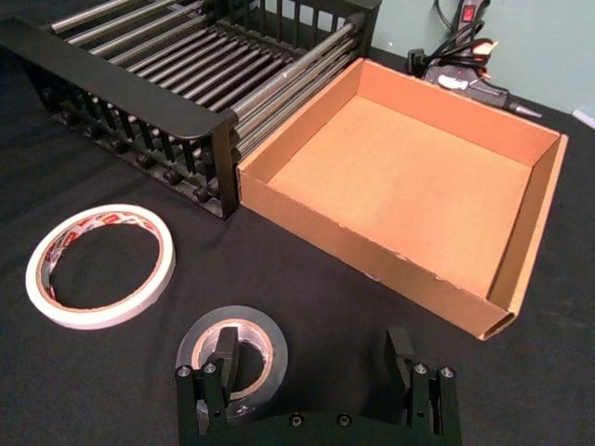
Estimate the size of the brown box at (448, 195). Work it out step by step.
Physical span ~ 20.1 cm
Endpoints: (298, 111), (537, 245)
Apparent span = sqrt((537 - 298)**2 + (245 - 111)**2) = 274 px
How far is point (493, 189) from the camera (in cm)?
32.0
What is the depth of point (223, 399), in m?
0.149
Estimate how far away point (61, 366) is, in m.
0.210
